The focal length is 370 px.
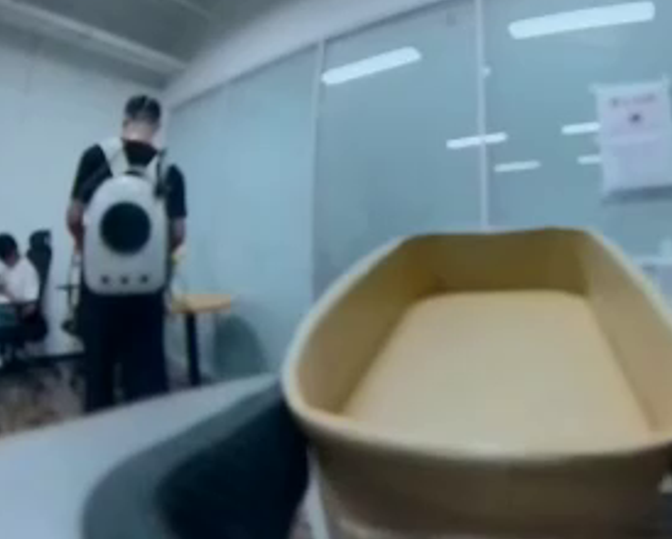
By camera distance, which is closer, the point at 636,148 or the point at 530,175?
the point at 636,148

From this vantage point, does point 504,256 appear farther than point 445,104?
No

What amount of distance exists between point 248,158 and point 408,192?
1.337 meters

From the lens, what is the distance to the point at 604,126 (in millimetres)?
1096

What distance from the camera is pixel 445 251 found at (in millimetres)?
170

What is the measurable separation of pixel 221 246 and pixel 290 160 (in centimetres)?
90.4

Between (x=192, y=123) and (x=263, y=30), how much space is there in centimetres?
105.4

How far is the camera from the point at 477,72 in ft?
4.771

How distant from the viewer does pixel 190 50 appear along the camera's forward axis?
331.7cm

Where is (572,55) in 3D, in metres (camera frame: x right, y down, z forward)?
(0.932, -0.901, 1.148)

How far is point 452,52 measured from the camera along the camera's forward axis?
1.535m

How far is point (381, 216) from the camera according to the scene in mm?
1861

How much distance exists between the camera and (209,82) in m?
3.007

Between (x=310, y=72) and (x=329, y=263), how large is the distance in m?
1.188

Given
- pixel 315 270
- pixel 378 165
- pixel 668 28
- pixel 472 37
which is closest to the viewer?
pixel 668 28

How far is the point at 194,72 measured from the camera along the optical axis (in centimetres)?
320.0

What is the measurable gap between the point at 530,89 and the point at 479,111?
0.845 feet

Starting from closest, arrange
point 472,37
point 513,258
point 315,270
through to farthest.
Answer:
point 513,258, point 472,37, point 315,270

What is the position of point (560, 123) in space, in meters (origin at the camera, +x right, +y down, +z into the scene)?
(0.877, -0.587, 1.219)

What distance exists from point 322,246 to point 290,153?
0.636 m

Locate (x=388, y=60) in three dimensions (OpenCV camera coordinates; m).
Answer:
(0.218, -1.112, 1.795)

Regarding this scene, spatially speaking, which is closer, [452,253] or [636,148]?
[452,253]

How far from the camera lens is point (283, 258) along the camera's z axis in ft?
7.821
